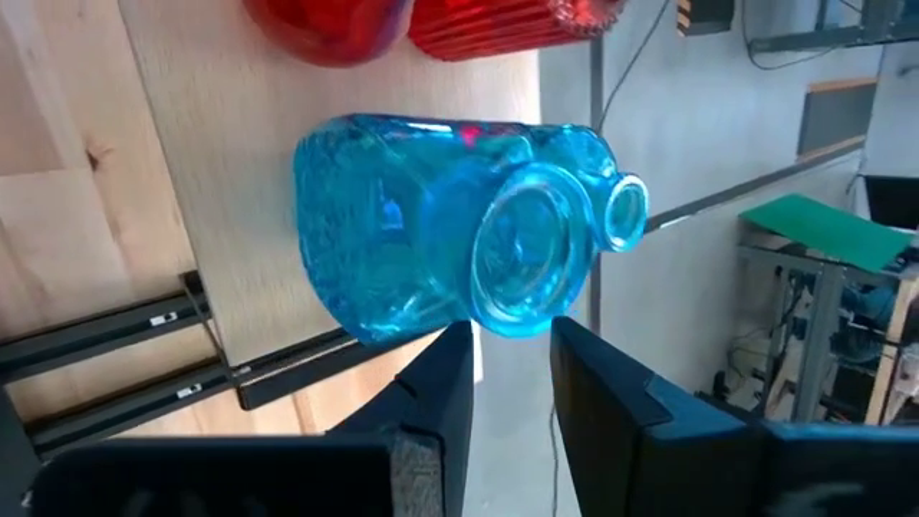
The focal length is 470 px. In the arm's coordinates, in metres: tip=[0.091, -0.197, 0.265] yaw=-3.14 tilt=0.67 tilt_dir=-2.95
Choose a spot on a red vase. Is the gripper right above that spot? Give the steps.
Red vase: pixel (336, 33)
Spot straight below the gripper: (489, 326)
Offset right in the picture: about 0.000 m
Offset up in the picture: about 0.082 m
Picture right, in the arm's axes = (cos(yaw), sin(yaw)) = (cos(-3.14), sin(-3.14)) = (-1.000, -0.002)
Picture up, in the arm's axes = (-sin(yaw), cos(yaw)) = (0.002, -1.000)
Move = offset right * picture right + offset up * picture up = 0.000 * (-1.000, -0.002) + 0.082 * (0.002, -1.000) = (0.000, -0.082) m
Target = tip + move = (0.091, -0.197) + (0.000, -0.082) = (0.091, -0.279) m
Length of the move = sqrt(0.000^2 + (-0.082)^2) = 0.082 m
Lined up (within 0.02 m)? 0.082 >= 0.02, so no
